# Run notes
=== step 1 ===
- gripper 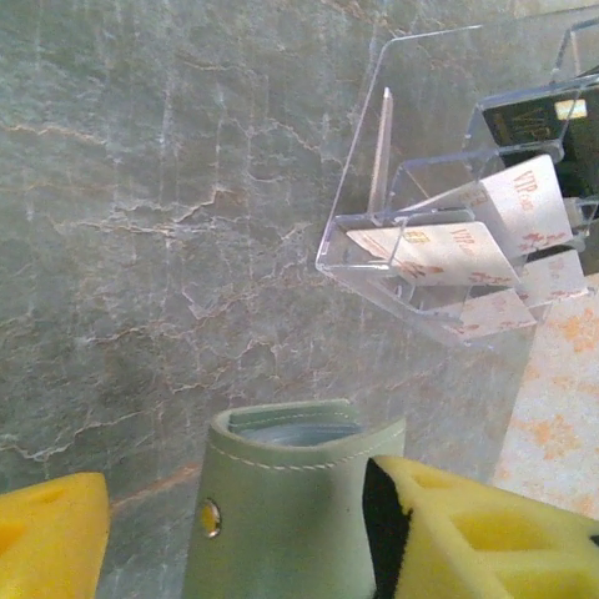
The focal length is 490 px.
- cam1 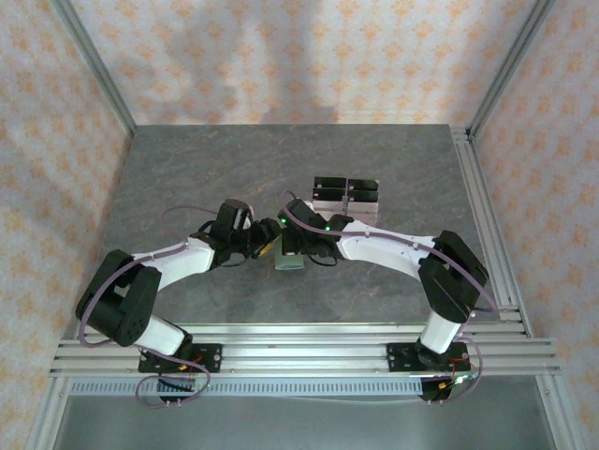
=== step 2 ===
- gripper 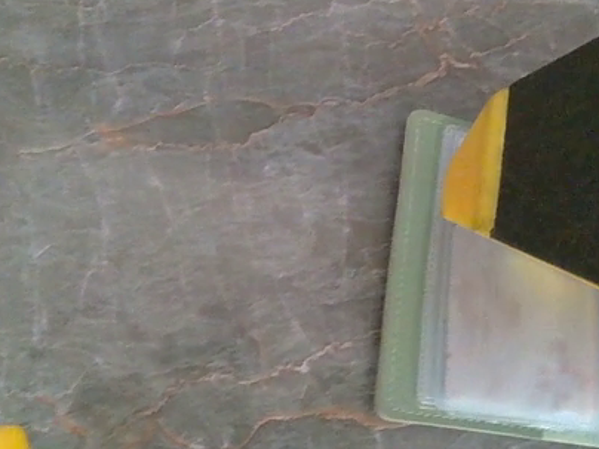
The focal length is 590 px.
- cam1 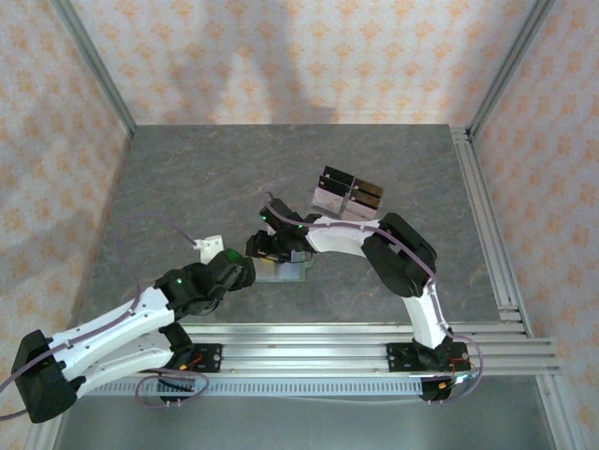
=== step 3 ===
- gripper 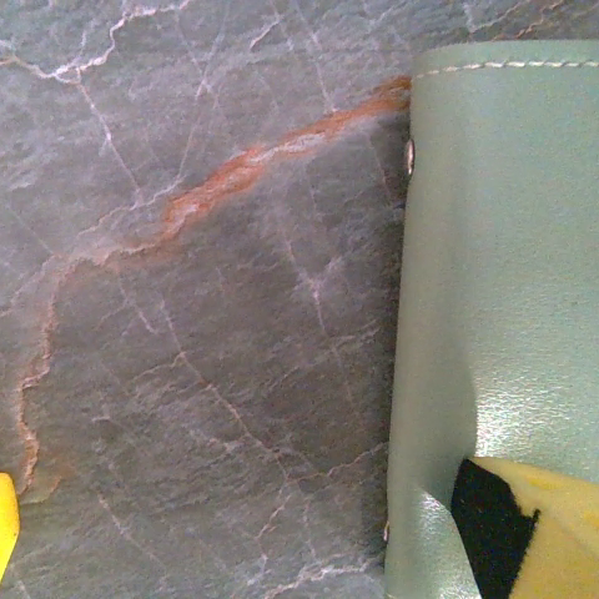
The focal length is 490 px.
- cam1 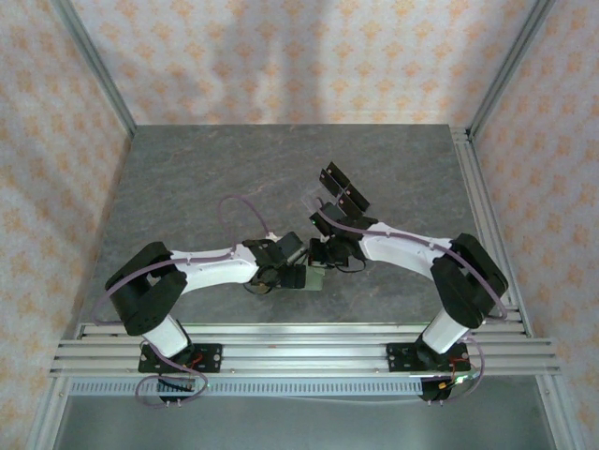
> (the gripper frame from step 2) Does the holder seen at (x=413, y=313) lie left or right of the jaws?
right
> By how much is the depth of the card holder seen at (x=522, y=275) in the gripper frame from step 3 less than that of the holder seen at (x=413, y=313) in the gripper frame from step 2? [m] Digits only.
0.107
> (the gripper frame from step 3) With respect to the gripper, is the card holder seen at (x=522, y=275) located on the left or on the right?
right
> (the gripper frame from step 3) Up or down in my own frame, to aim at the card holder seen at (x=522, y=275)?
up
